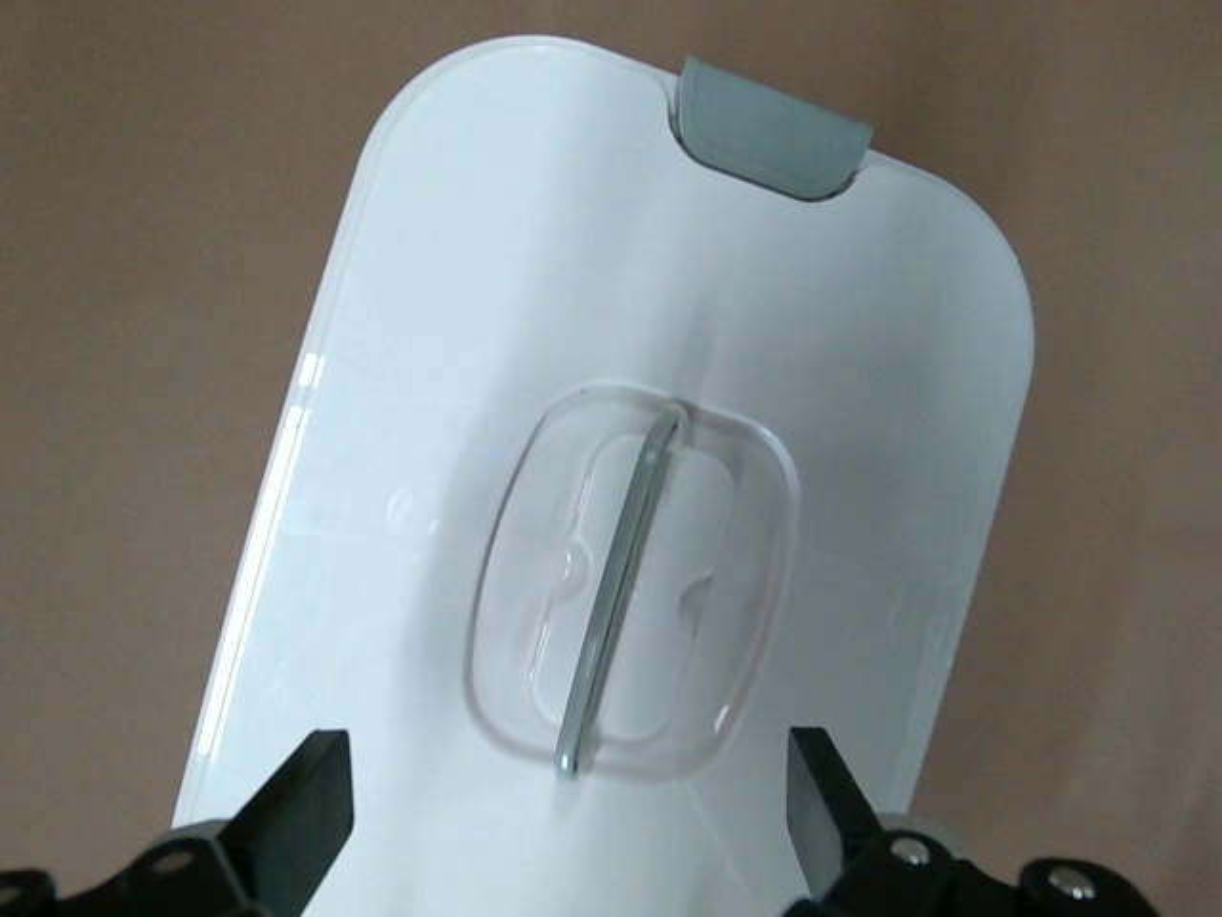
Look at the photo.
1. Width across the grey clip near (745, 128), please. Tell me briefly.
My estimate is 0.029m.
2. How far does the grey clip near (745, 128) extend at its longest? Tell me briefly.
It measures roughly 0.061m.
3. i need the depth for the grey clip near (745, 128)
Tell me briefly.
About 0.234m from the camera.
